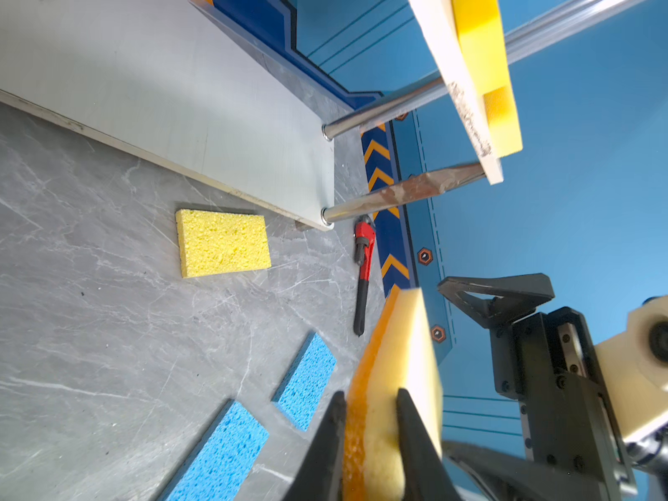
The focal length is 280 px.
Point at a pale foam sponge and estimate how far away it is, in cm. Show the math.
Location: (221, 241)
Edges: (179, 244), (266, 235)
Apparent size = sqrt((266 - 179)**2 + (244 - 235)**2) = 87 px
Physical size ~ 11.6 cm
Distance = focal length * physical size / apparent size = 280 * 11.6 / 87 = 37.3 cm
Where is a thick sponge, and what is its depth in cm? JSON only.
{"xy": [302, 388], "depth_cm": 44.2}
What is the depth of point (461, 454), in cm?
15.0
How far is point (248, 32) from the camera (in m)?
0.514
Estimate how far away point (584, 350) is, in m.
0.198
